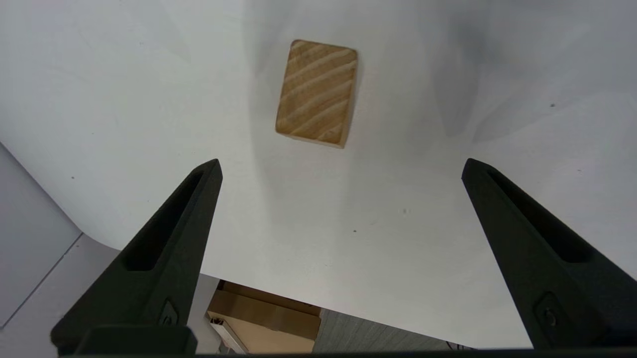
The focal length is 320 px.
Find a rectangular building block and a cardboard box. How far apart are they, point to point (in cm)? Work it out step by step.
Rectangular building block: pixel (317, 94), depth ≈ 11.8 cm
Cardboard box: pixel (264, 317), depth ≈ 86.0 cm
Gap across the image ≈ 42.5 cm
Depth gap = 86.0 − 11.8 = 74.2 cm
Distance = √(gap across the image² + depth gap²) = √(42.5² + 74.2²) = 85.5 cm
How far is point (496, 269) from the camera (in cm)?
19.3
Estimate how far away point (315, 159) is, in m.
0.163
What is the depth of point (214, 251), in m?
0.273
